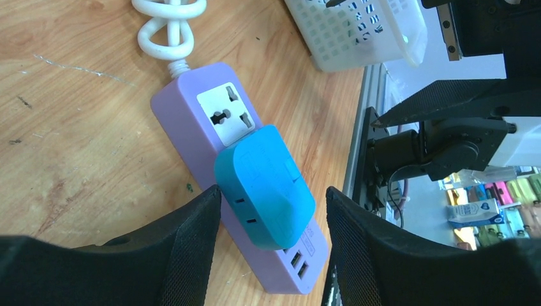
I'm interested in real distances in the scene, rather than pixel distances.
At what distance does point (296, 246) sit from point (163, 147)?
0.347 ft

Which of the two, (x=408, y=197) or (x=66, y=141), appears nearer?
(x=66, y=141)

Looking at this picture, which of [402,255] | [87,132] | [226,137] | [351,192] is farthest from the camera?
[351,192]

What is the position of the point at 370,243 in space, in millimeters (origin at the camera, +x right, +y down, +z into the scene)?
(26, 25, 77)

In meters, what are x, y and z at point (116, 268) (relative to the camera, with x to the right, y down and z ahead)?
(-0.030, 0.021, 0.051)

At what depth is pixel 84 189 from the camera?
0.128m

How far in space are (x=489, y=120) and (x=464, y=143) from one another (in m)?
0.032

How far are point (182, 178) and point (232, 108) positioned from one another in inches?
2.09

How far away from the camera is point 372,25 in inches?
10.52

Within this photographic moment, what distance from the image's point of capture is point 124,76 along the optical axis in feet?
0.514

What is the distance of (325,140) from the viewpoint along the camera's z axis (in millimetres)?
313

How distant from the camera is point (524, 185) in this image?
3.294 m

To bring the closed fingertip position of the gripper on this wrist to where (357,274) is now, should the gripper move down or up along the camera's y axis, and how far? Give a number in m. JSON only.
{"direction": "down", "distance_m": 0.019}

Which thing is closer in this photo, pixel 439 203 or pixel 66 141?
pixel 66 141

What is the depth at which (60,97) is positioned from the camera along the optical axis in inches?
5.14

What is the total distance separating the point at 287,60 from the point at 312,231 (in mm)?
186

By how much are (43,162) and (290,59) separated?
0.805 ft

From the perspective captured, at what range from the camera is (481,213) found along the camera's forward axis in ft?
2.023

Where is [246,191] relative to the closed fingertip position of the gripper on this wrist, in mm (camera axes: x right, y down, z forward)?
(-14, -1, -10)

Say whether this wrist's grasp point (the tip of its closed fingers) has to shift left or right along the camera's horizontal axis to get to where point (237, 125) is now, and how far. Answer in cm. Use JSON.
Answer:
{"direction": "left", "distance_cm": 2.3}

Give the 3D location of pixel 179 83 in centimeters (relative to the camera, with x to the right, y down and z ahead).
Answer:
(-5.1, -3.9, 14.7)

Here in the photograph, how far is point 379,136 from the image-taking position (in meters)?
0.429

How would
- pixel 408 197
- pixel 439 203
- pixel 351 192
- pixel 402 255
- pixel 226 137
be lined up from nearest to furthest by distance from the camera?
pixel 402 255 < pixel 226 137 < pixel 351 192 < pixel 408 197 < pixel 439 203

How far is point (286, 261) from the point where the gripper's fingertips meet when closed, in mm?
53

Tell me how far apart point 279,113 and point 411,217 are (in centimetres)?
34.6

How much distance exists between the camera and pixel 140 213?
144 mm

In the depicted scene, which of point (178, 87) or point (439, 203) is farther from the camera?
point (439, 203)
